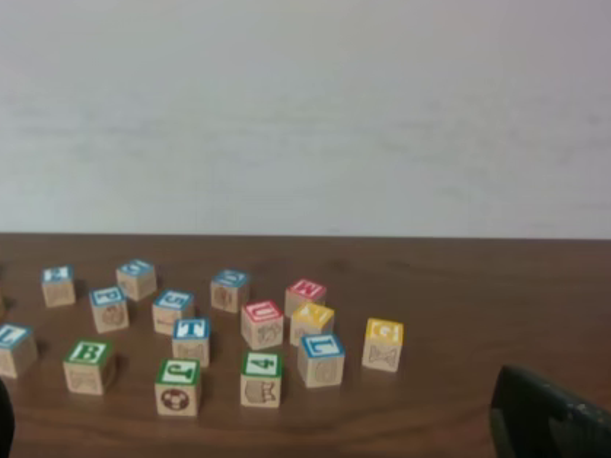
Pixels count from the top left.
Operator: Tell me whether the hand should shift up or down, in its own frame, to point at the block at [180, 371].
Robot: Down.
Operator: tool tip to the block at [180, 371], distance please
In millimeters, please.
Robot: 272 millimeters.
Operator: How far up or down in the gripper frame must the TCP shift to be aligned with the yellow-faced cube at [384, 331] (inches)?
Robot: Down 6.4 inches.
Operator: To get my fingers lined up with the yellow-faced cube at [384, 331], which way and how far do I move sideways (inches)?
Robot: Right 4.7 inches.
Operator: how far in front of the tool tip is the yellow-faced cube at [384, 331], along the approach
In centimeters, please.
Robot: 26.4 centimeters.
